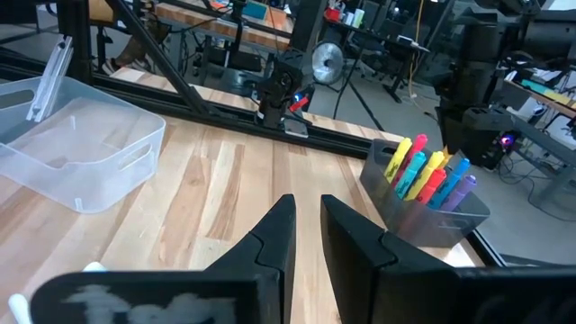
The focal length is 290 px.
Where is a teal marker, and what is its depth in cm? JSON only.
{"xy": [418, 158], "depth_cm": 44.5}
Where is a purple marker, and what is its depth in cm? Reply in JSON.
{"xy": [466, 184], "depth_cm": 42.6}
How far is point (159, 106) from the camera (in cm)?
56.6
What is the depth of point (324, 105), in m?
3.329
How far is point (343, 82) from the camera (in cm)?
424.6
